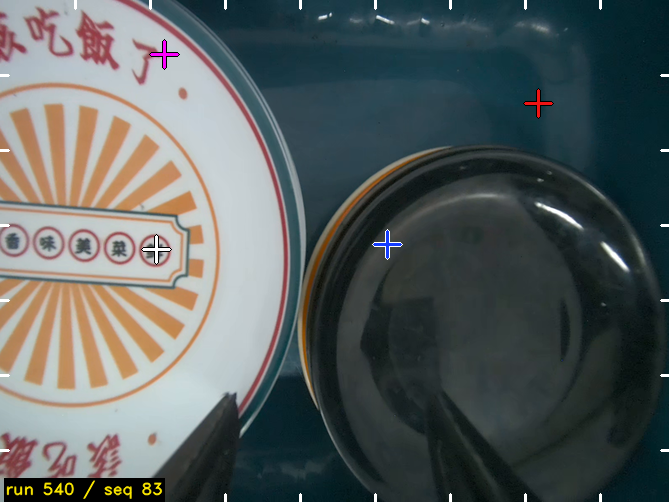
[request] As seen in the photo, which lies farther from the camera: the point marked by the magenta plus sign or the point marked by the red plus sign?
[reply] point marked by the red plus sign
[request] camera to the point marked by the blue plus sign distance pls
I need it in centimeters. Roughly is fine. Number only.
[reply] 11
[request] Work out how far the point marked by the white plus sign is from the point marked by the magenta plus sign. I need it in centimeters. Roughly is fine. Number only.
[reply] 7
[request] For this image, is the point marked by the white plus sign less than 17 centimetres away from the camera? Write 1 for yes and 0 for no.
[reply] 1
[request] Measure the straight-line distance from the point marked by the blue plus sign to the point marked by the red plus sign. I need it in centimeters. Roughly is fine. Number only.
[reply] 12
